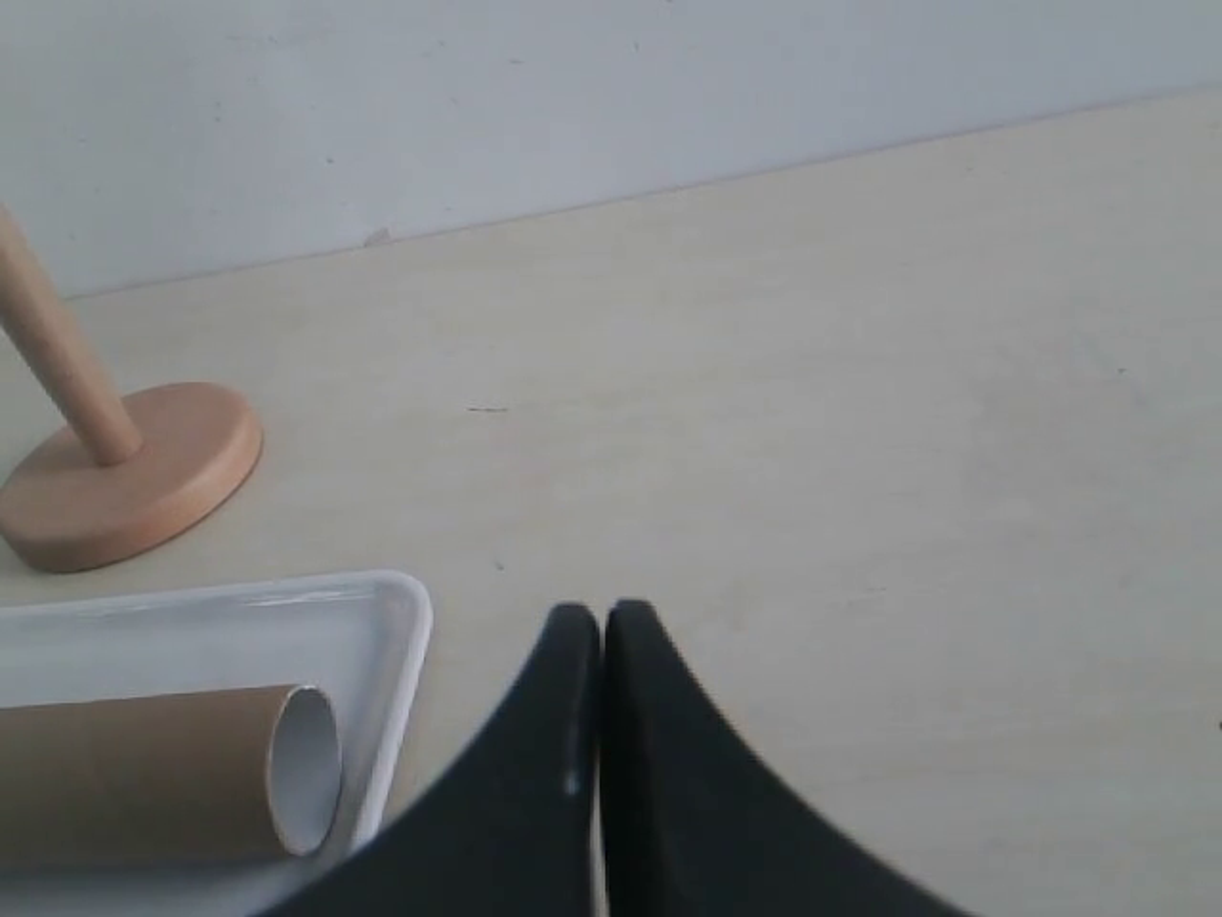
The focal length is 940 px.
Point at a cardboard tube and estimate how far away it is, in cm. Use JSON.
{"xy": [214, 774], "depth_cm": 28.1}
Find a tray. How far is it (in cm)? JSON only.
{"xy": [346, 635], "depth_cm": 38.4}
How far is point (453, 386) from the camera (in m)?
0.52
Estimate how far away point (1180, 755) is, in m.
0.27
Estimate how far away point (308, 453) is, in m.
0.50
